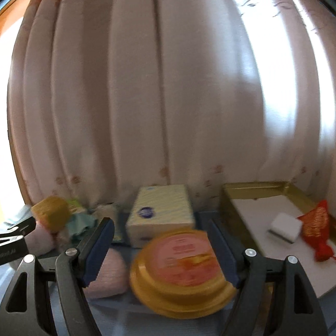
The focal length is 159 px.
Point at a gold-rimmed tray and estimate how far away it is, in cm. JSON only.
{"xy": [248, 189], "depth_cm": 31.4}
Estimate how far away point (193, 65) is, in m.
0.21
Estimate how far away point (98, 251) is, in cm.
8.1
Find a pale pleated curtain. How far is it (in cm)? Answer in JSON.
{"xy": [158, 103], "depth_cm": 25.1}
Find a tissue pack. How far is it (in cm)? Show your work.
Position in the image: (160, 212)
Edges: (126, 221), (191, 203)
Apparent size = sqrt((191 - 126)^2 + (221 - 203)^2) = 67 px
True size ≈ 10.3 cm
Distance from the camera = focal length * true size / apparent size = 159 * 10.3 / 67 = 24.4 cm
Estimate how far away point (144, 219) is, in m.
0.22
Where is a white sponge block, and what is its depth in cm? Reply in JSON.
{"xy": [284, 227], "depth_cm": 18.9}
